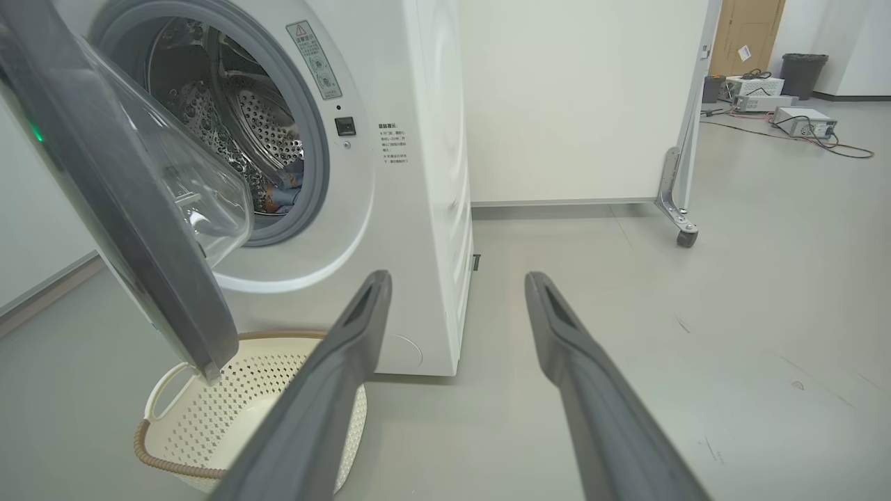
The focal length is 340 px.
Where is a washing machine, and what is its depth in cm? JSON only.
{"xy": [298, 96], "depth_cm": 39.4}
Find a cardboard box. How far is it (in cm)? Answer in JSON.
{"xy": [734, 51], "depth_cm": 290.2}
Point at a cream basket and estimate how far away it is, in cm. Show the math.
Position in the image: (190, 440)
Endpoints: (161, 469), (259, 333)
Apparent span = √((259 - 161)² + (469 - 333)²) = 168 px
True span ≈ 24.0 cm
Distance = focal length · true span / apparent span = 340 · 24.0 / 168 = 48.6 cm
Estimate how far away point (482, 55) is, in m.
0.941
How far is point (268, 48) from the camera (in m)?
0.370
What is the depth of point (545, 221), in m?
1.233
